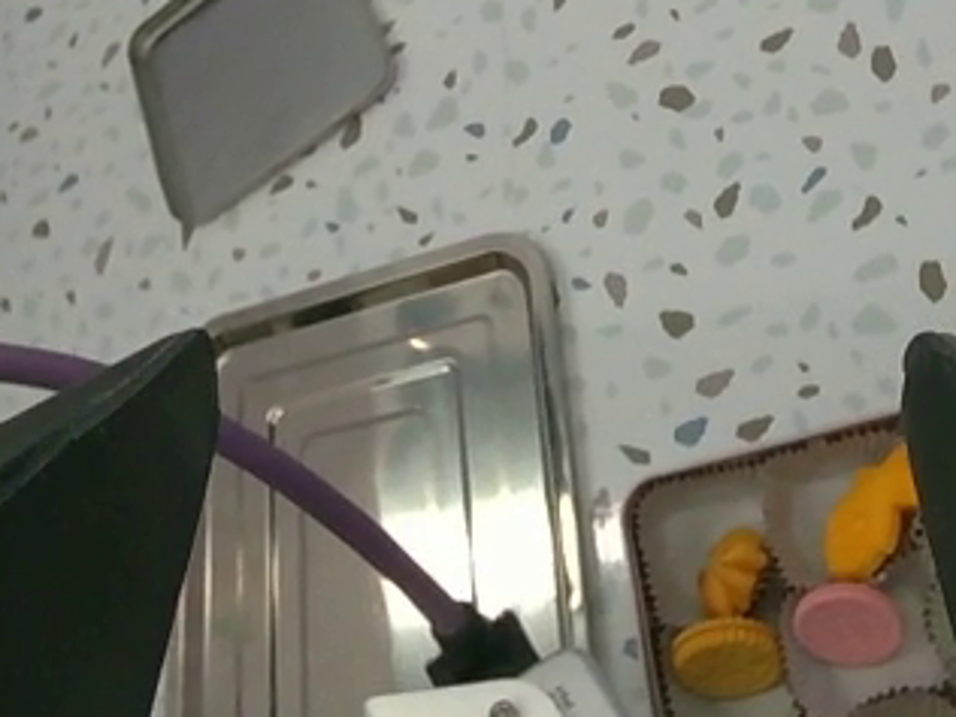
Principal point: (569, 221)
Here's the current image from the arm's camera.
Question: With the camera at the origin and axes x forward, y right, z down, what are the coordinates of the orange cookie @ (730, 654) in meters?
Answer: (0.498, 0.068, 0.182)

